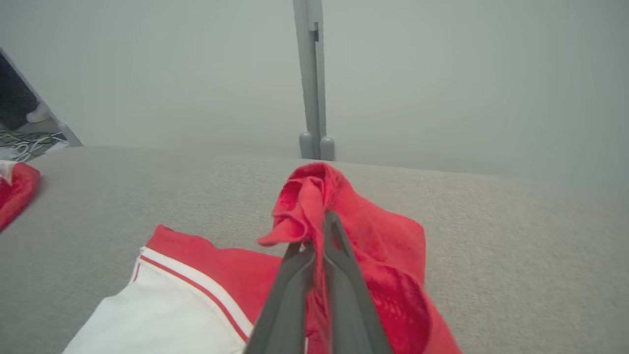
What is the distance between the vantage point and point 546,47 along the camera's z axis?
0.420 meters

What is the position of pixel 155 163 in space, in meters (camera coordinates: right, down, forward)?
(-0.268, -0.055, 0.403)

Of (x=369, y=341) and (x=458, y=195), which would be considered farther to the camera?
(x=458, y=195)

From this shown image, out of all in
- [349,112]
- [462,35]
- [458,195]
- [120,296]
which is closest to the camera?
[120,296]

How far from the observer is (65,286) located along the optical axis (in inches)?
9.36

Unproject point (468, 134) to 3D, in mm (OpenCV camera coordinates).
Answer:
(364, -146, 568)

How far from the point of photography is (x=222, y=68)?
60.9 cm

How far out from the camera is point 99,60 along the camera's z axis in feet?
2.184

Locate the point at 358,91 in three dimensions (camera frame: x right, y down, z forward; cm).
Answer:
(10.3, -24.5, 56.2)

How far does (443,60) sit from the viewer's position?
1.573 feet

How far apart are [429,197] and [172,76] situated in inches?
28.26

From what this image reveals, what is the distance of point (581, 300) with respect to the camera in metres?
0.210

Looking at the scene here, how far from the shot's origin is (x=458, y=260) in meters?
0.242

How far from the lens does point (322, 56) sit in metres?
0.531

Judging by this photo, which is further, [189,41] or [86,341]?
[189,41]

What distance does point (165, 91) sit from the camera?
693 mm

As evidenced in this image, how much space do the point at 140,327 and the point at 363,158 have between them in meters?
0.606

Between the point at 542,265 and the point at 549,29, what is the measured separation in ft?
1.450

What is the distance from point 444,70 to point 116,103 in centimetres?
95.0

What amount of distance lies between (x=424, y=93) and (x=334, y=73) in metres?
0.204

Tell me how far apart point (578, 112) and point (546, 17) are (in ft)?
0.708

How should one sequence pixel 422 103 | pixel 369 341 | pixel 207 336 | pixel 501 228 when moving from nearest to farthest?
pixel 369 341, pixel 207 336, pixel 501 228, pixel 422 103

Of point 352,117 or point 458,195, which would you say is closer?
point 458,195
